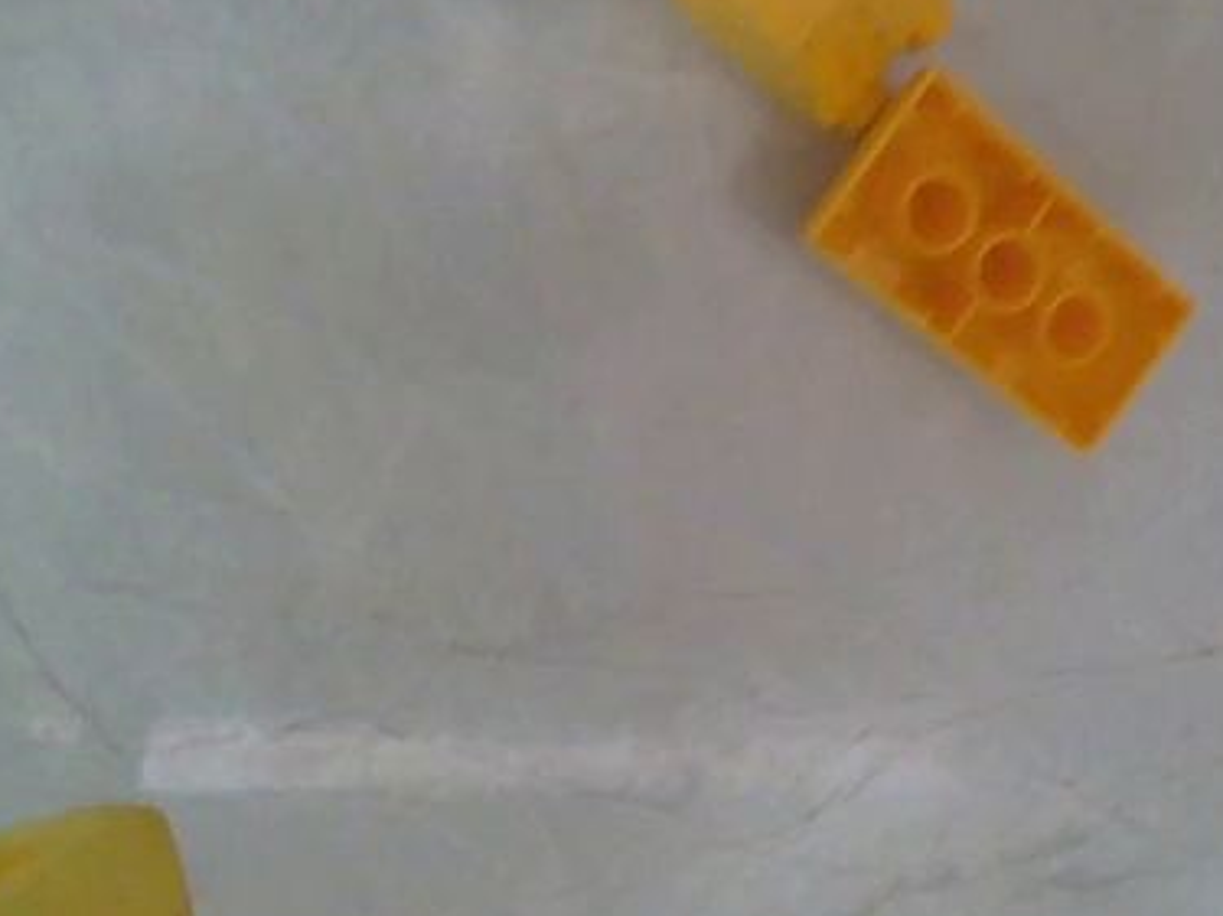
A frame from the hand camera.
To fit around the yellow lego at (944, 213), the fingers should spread 0.03 m.
